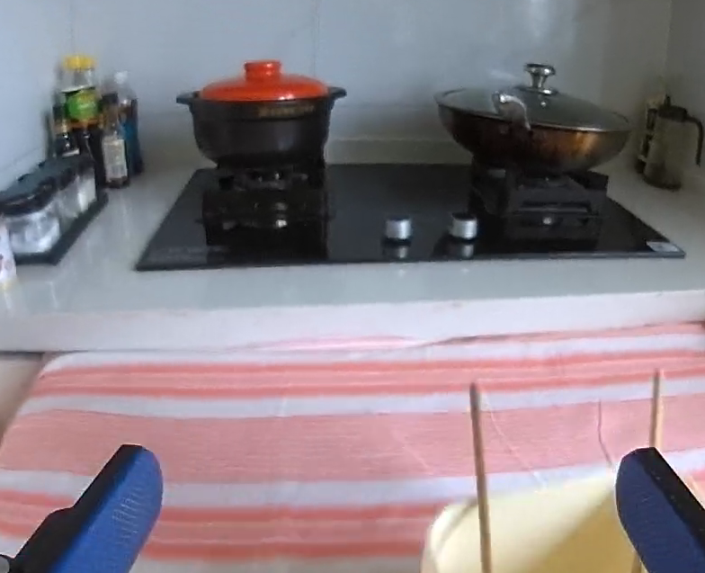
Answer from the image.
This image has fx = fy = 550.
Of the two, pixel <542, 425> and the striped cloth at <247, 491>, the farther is pixel <542, 425>.
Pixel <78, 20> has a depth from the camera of nine hundred fifteen millimetres.
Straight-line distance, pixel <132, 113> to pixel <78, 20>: two hundred forty millimetres.
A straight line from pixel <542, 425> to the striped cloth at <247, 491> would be two hundred seventy-five millimetres long.
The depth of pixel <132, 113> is nine hundred sixty-nine millimetres.
